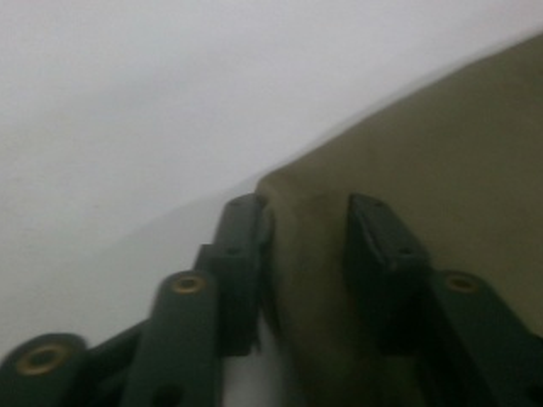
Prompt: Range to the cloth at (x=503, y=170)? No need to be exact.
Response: It's roughly 12 centimetres from the lens.

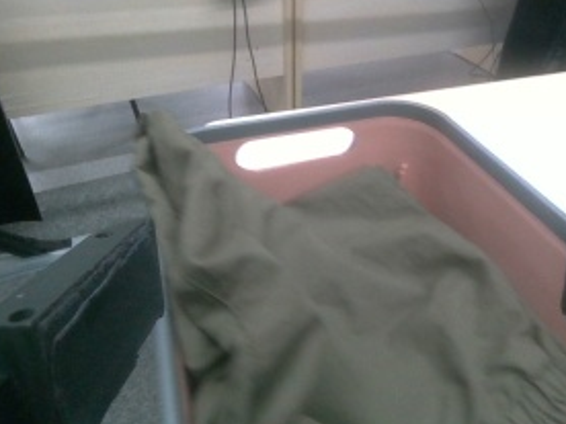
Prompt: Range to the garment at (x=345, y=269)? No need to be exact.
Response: It's roughly 26 centimetres from the lens.

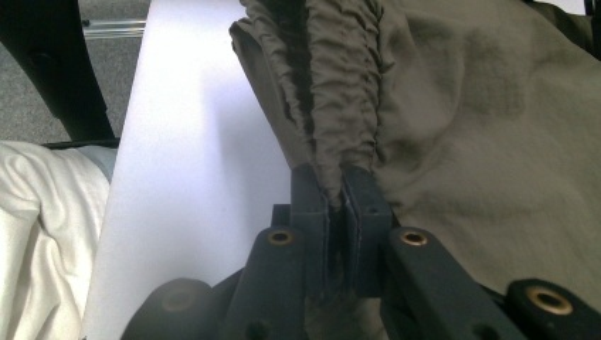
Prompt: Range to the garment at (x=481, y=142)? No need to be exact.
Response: It's roughly 17 centimetres from the lens.

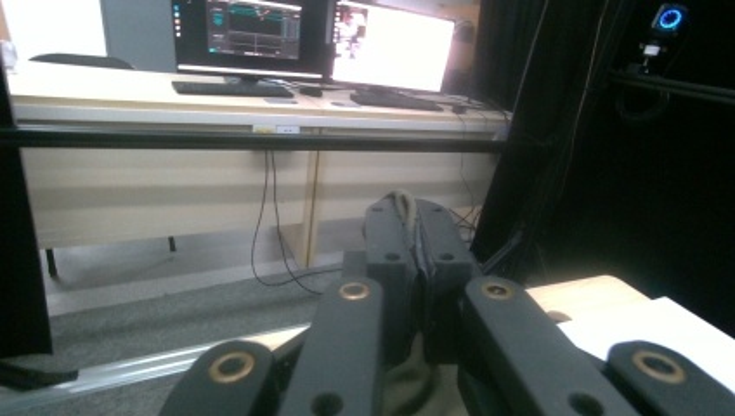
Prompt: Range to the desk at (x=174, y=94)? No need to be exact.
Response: It's roughly 126 centimetres from the lens.

